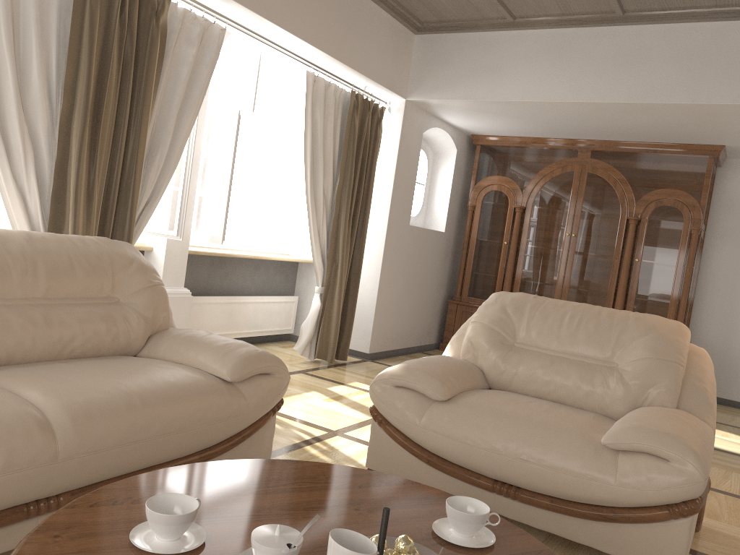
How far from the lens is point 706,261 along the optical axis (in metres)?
6.12

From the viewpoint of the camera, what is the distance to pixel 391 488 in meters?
1.74

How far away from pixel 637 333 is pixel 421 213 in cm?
402

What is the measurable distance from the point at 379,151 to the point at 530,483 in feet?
12.6

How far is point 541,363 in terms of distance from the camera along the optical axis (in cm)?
288

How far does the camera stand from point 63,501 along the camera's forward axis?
1831 millimetres

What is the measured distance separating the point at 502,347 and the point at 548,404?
1.31 feet

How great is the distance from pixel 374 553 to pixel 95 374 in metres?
1.40

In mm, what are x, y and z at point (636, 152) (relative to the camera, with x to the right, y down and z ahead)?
(2451, -1154, 5900)

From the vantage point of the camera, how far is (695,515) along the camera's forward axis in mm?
2248

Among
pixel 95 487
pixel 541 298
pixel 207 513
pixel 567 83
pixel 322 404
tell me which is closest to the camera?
pixel 207 513

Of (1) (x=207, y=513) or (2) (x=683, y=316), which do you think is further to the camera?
(2) (x=683, y=316)

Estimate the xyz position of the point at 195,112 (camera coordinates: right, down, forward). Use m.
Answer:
(-1.03, -0.97, 3.78)

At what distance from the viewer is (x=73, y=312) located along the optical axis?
7.79ft

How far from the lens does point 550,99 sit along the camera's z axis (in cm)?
491

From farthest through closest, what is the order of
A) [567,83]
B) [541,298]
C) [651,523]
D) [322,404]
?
[567,83], [322,404], [541,298], [651,523]

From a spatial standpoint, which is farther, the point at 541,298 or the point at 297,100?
the point at 297,100

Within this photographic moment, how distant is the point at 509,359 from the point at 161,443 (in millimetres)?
1593

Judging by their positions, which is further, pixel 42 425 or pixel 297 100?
pixel 297 100

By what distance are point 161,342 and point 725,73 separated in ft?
13.2

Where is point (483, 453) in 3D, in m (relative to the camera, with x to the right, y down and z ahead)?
(0.43, 0.67, 2.44)

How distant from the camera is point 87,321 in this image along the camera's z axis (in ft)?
7.86

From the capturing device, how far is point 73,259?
2476 millimetres
